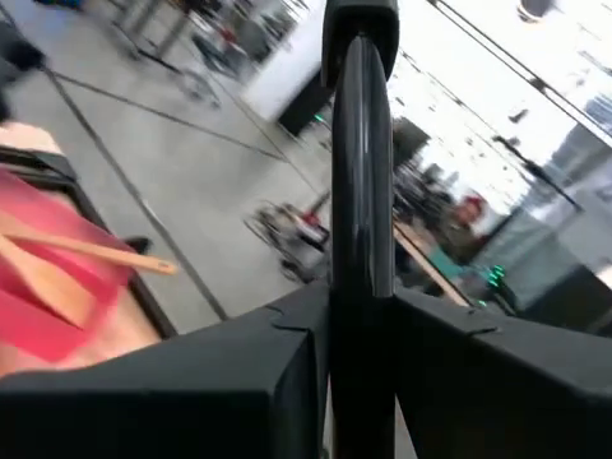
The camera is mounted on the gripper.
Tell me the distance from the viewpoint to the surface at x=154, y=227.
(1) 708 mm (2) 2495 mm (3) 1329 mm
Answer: (2)
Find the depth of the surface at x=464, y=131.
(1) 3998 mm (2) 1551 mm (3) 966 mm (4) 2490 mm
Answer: (1)
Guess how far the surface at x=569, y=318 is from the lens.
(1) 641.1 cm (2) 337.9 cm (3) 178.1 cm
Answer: (2)
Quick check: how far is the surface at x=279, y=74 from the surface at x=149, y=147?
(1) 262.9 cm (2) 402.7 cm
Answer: (1)
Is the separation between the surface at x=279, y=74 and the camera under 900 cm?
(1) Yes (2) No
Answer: (1)
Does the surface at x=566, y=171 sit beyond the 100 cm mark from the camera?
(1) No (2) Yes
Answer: (2)
